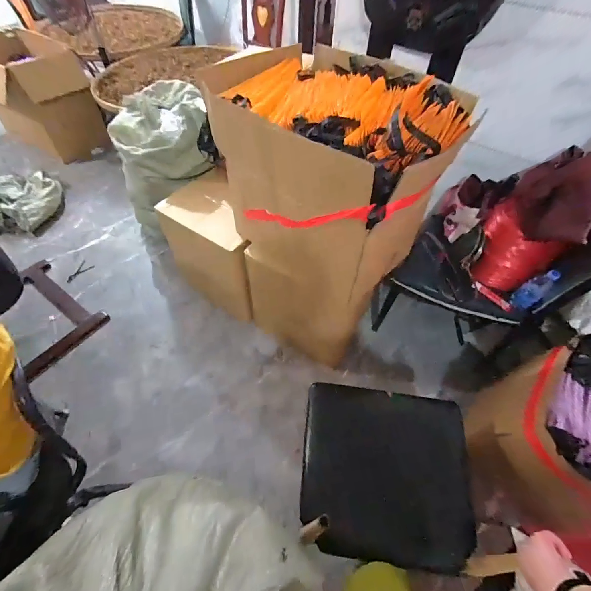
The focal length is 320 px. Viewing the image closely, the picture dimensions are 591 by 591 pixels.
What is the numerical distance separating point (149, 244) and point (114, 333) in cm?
59.7

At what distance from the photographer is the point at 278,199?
945 millimetres

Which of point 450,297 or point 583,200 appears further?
point 450,297

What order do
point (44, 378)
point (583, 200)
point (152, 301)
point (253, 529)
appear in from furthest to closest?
point (152, 301)
point (44, 378)
point (583, 200)
point (253, 529)

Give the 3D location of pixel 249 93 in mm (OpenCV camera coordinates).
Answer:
(-139, -613, 965)

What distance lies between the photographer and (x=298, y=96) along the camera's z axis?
905 millimetres

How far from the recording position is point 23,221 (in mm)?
2056

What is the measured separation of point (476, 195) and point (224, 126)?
1.091 meters

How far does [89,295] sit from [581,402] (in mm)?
2306

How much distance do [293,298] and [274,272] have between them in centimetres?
15.5

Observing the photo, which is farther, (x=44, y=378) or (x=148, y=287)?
(x=148, y=287)

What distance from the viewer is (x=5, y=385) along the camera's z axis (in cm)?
68.1

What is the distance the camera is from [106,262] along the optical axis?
2.086 m

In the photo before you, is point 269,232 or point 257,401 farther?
point 257,401

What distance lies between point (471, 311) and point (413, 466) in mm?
703

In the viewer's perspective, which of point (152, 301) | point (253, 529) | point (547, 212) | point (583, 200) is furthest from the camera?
point (152, 301)

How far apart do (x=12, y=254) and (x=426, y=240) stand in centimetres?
226.8

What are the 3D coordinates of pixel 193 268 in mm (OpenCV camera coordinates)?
(-537, -141, 1682)

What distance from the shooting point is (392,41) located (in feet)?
4.147

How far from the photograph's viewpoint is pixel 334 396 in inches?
41.48

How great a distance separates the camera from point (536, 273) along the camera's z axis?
1194 millimetres

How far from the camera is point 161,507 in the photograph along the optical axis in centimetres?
64.6

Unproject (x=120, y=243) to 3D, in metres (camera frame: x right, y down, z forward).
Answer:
(-1.209, -0.361, 2.201)
